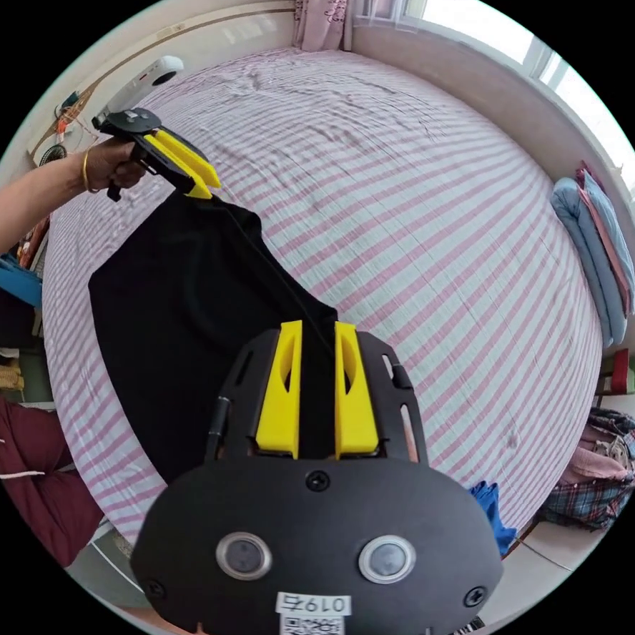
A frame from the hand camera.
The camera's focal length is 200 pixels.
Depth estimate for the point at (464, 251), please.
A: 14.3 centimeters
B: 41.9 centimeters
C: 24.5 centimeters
C
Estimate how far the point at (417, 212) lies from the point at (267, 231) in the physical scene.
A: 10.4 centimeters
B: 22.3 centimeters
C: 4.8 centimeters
B
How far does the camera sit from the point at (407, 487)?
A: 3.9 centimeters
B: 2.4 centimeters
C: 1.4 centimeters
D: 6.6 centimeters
A
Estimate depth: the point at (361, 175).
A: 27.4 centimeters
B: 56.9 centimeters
A
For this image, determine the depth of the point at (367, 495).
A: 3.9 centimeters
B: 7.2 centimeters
A
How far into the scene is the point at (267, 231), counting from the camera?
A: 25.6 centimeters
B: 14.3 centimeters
A
